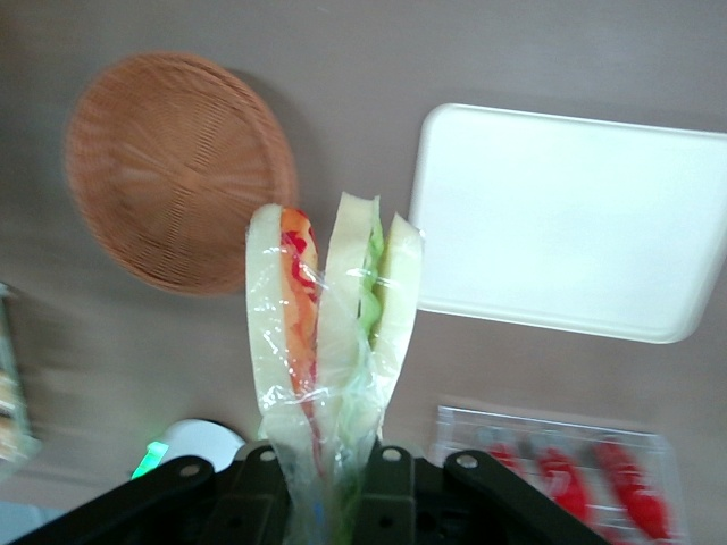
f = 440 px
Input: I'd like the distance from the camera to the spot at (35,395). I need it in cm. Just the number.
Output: 74.8
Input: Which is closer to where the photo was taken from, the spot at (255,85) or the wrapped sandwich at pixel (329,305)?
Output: wrapped sandwich at pixel (329,305)
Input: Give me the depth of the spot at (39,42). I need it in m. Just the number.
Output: 0.552
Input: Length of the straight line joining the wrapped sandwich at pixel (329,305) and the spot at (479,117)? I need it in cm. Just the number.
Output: 45.5
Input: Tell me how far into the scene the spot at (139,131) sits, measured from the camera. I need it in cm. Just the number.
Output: 55.9
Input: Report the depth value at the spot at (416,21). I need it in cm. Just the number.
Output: 49.6
